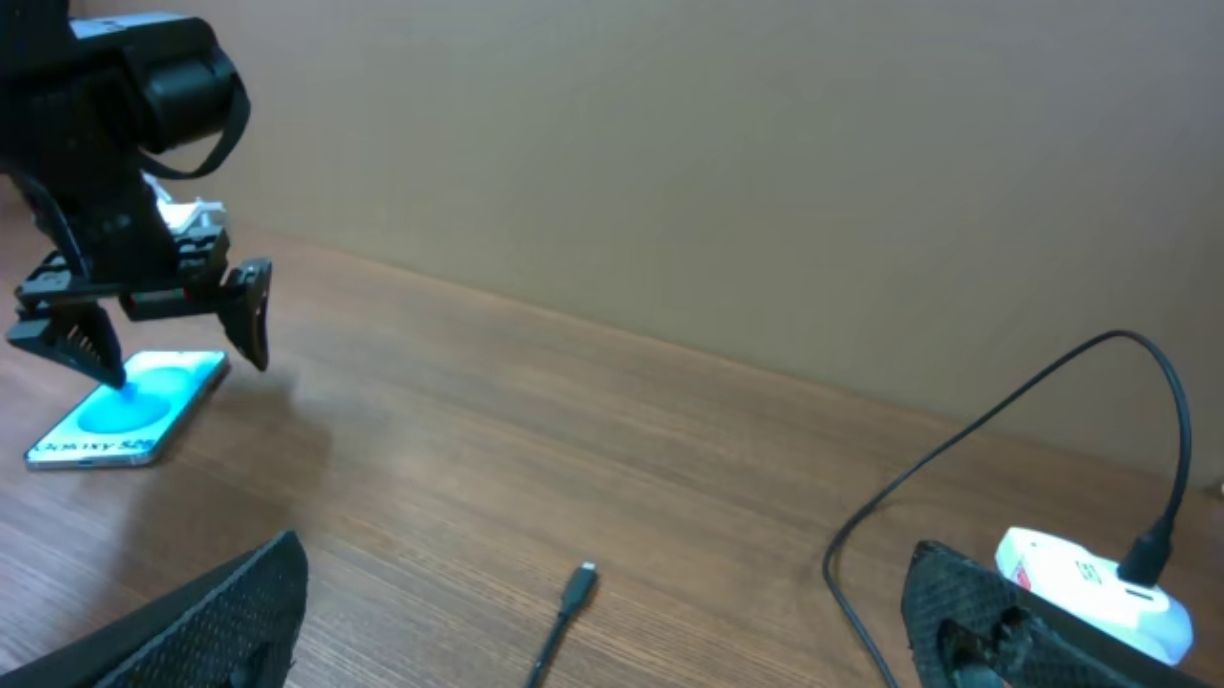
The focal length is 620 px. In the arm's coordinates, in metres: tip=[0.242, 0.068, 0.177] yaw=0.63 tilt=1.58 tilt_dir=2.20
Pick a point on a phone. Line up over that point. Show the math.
Phone: pixel (117, 430)
Going straight down, the gripper lands: below the picture
Offset right in the picture ≈ -0.291 m
Offset up in the picture ≈ 0.260 m
Picture right, in the arm's axes = (cos(yaw), sin(yaw)) = (cos(0.63), sin(0.63)) = (0.808, 0.589)
Picture up, in the arm's axes = (-sin(yaw), cos(yaw)) = (-0.589, 0.808)
Move = offset right × picture right + offset up × picture up = -0.291 × (0.808, 0.589) + 0.260 × (-0.589, 0.808) = (-0.388, 0.039) m
New position = tip + move = (0.242, 0.068) + (-0.388, 0.039) = (-0.146, 0.107) m
Length of the move = √((-0.388)² + 0.039²) = 0.390 m
Lined up already (within 0.02 m)? 0.390 ≥ 0.02, so no
